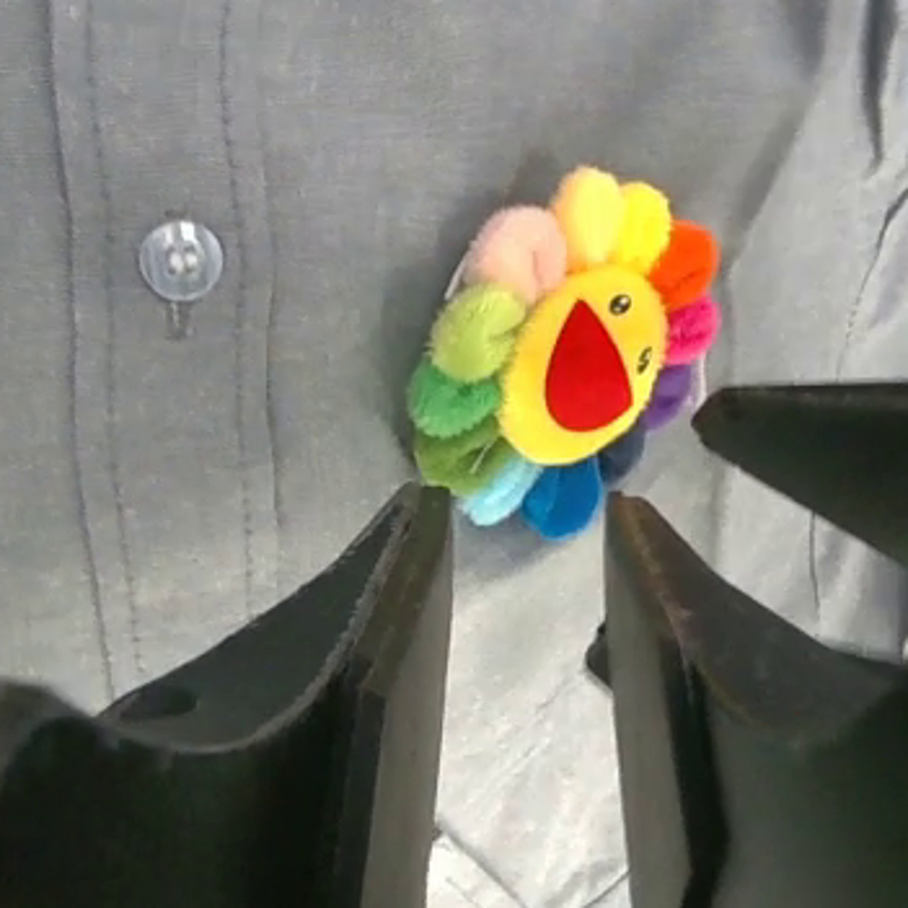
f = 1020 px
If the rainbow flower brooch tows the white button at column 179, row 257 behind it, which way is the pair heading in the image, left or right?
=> right
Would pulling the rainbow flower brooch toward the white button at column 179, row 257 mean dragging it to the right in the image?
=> no
